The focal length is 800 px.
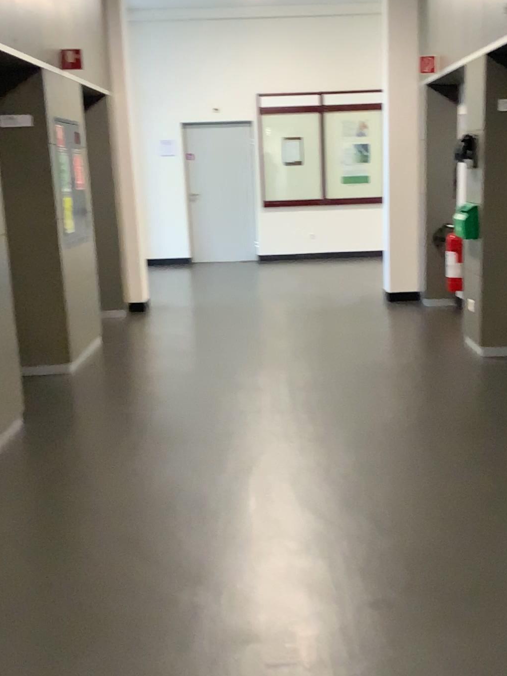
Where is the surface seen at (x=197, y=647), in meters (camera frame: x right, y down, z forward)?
(-0.17, 0.93, 2.44)

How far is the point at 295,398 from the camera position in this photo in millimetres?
4869

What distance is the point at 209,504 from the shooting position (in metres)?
3.44

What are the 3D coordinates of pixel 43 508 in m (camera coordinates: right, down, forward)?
(-0.89, 0.72, 3.49)

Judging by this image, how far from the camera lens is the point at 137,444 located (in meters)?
4.22

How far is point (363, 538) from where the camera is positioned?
10.1 ft

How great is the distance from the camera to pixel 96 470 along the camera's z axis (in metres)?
3.89

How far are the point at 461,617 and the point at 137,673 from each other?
1.00 metres

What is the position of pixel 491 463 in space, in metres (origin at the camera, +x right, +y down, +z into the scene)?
(1.12, 0.59, 3.73)

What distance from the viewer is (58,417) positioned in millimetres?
4692

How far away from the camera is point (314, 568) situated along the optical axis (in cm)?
286

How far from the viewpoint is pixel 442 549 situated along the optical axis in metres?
2.94

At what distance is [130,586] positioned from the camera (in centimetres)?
280
